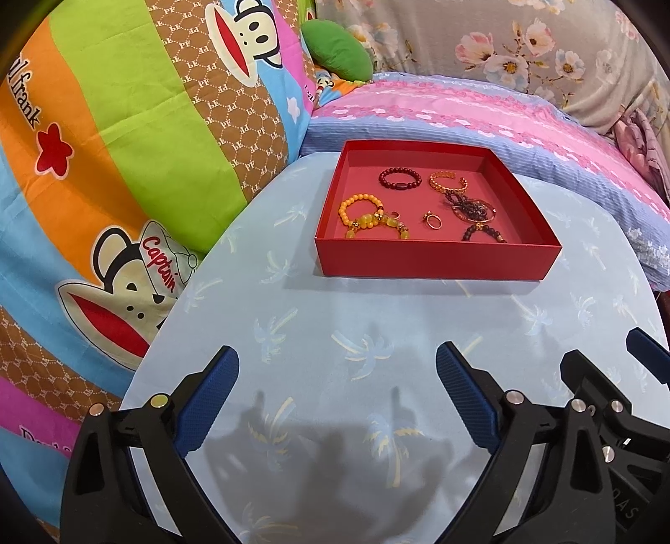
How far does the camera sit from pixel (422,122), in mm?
446 millimetres or so.
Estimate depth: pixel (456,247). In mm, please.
Depth: 198 millimetres.
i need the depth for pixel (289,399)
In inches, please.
7.0 inches.
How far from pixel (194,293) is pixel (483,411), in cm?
It's about 28.2 centimetres.
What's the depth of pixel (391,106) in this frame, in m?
0.531 metres.
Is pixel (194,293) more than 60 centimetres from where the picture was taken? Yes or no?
no
